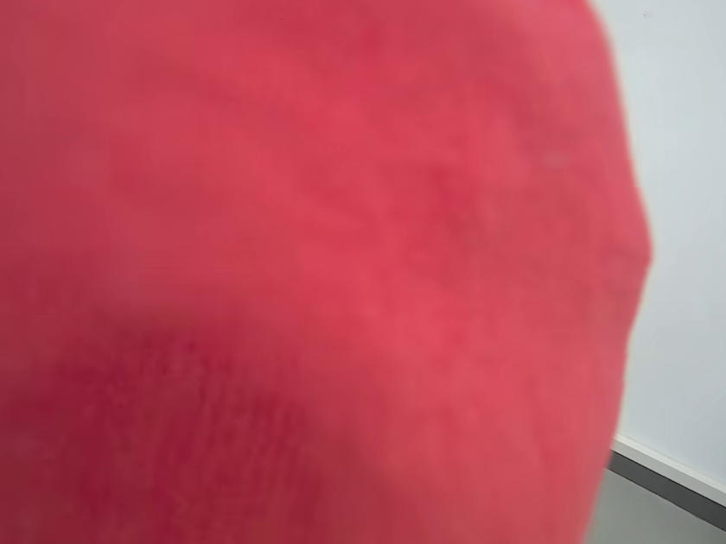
| point column 703, row 433 depth (from camera) | 21.3 inches |
| point column 705, row 136 camera range | 17.9 inches |
| point column 724, row 24 range from camera | 16.4 inches |
| line length point column 703, row 433 to point column 656, row 207 | 12.5 inches |
| depth at point column 656, row 207 | 19.8 inches |
| viewer distance to point column 650, row 332 | 21.6 inches |
| point column 665, row 447 distance from lens | 22.7 inches |
